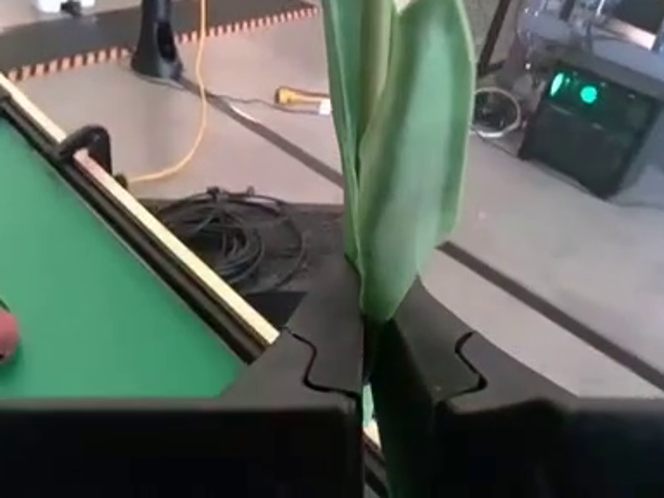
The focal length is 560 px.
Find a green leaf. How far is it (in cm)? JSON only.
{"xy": [415, 137], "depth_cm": 8.5}
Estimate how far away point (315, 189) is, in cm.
221.1
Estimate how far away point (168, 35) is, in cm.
276.7
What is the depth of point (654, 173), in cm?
273.7
